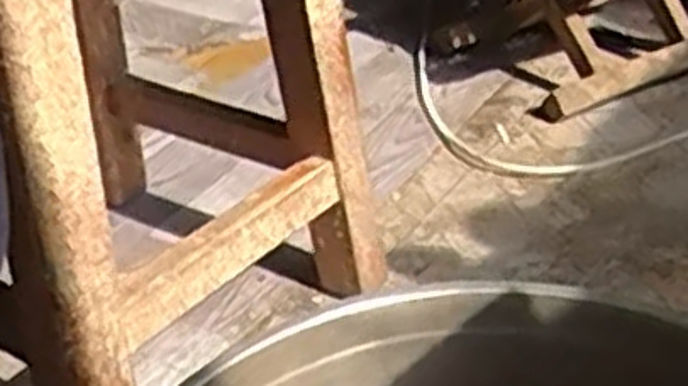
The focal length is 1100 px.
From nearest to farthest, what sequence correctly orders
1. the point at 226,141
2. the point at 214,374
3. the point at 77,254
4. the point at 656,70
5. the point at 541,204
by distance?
the point at 214,374 → the point at 77,254 → the point at 226,141 → the point at 541,204 → the point at 656,70

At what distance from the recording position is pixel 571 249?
972mm

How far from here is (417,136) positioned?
3.824 feet

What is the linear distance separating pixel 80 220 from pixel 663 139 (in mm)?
731

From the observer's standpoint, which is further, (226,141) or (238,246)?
(226,141)

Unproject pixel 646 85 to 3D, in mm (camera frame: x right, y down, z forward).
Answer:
(341, -121, 1221)

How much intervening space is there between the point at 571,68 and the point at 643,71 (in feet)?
0.28

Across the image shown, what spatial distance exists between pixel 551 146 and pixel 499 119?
0.246 feet

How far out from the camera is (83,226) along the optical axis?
0.64 meters

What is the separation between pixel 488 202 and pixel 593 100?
8.60 inches

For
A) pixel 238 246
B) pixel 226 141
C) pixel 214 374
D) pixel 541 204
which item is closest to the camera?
pixel 214 374

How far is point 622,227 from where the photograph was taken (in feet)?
3.29

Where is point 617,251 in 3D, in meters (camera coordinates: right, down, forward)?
(0.245, 0.052, 0.968)

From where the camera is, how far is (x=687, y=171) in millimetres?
1100

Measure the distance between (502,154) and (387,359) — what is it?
543mm

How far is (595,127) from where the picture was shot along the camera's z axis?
1.18 meters

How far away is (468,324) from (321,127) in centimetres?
24.4

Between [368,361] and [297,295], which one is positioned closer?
[368,361]

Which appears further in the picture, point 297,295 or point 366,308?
point 297,295

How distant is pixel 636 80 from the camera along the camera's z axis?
1.21 metres

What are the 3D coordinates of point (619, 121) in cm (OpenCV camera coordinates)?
(30.8, -8.0, 121.2)

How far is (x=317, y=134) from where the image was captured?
0.83 metres

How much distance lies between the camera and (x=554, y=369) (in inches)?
24.71
